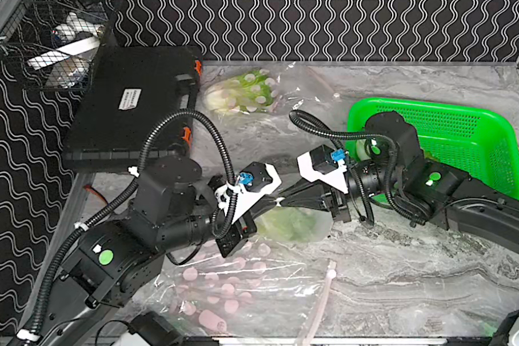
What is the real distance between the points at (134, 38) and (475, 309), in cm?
107.0
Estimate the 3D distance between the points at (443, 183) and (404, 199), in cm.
5.7
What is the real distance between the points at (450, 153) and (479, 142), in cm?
7.5
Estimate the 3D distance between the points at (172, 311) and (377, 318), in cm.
39.0
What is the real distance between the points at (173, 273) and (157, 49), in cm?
63.6
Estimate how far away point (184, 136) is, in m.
0.999
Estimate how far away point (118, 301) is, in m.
0.467
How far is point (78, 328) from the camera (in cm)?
43.5
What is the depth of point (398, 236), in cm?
91.4
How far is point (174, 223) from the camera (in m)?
0.505
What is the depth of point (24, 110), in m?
0.852
